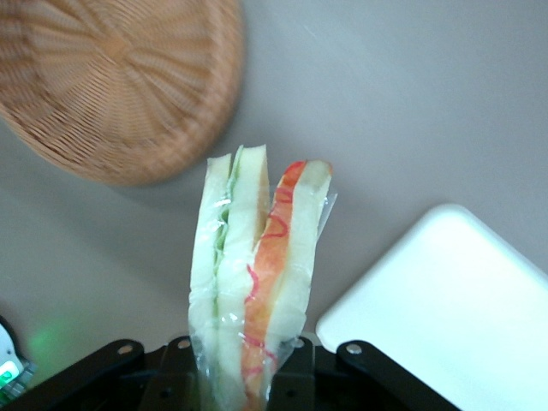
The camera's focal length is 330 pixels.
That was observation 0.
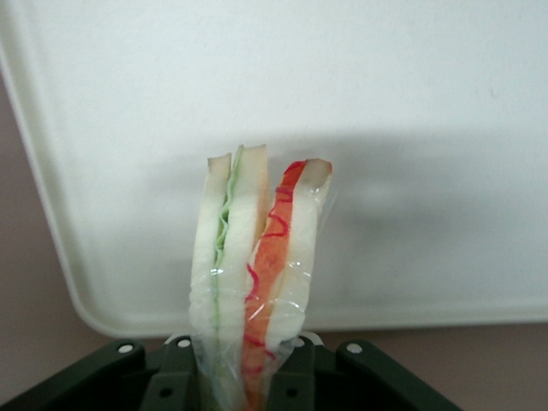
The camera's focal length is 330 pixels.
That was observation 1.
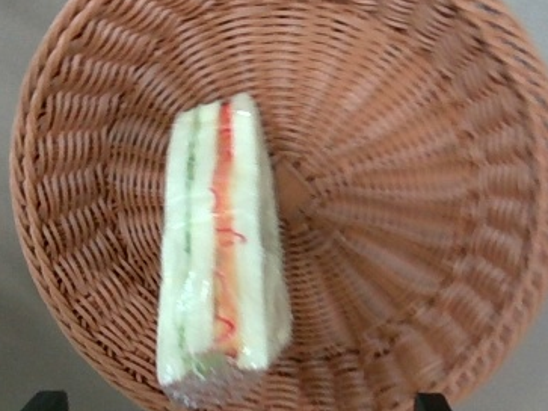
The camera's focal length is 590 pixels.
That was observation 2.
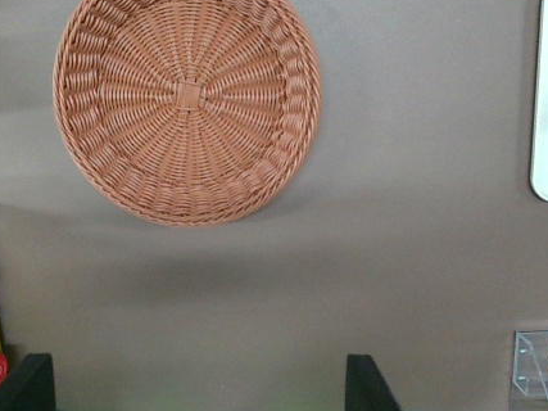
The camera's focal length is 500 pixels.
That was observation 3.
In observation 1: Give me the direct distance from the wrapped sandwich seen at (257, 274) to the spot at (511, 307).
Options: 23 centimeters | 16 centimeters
23 centimeters
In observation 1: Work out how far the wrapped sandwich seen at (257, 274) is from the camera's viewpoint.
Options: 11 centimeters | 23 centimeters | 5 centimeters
11 centimeters
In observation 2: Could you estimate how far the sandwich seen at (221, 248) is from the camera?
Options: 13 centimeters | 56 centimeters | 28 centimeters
28 centimeters
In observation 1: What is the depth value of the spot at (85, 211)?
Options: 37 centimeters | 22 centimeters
22 centimeters
